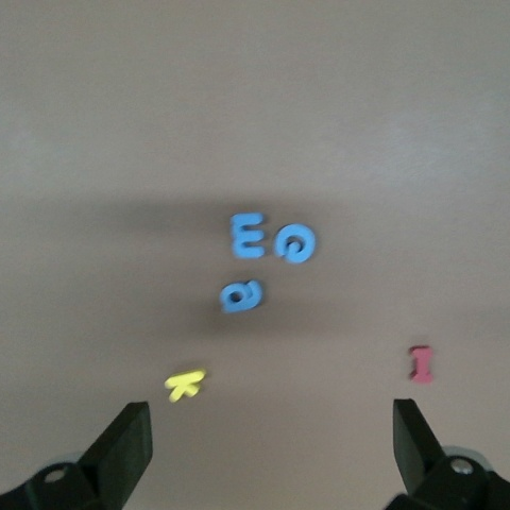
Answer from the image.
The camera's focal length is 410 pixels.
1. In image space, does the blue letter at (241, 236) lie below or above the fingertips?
above
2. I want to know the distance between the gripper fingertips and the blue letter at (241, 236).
194 mm
